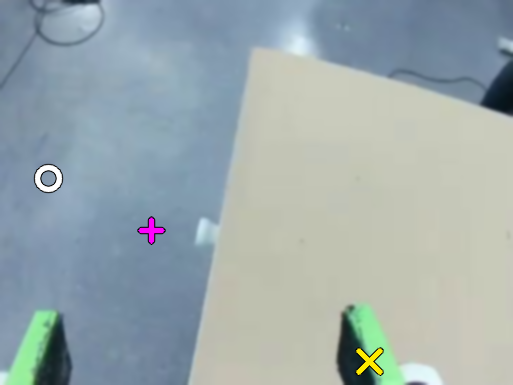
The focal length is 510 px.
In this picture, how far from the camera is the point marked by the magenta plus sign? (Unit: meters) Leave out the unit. 1.38
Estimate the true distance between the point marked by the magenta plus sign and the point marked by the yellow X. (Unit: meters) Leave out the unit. 1.31
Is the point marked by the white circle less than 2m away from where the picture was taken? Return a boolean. True
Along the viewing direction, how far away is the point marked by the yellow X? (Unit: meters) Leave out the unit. 0.12
